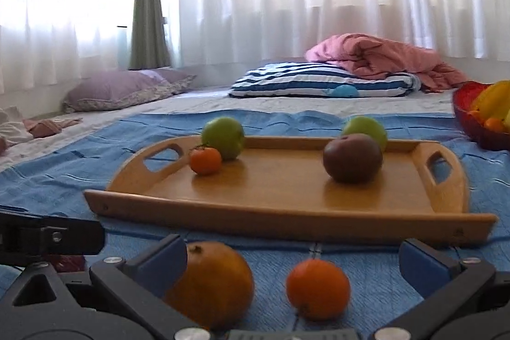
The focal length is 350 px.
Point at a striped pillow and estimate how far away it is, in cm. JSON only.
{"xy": [304, 79], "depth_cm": 121.8}
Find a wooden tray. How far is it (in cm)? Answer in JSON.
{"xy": [278, 191], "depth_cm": 34.9}
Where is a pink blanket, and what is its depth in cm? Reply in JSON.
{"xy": [368, 56], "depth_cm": 118.0}
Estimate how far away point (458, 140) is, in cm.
51.6
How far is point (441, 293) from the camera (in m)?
0.070
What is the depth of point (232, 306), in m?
0.160
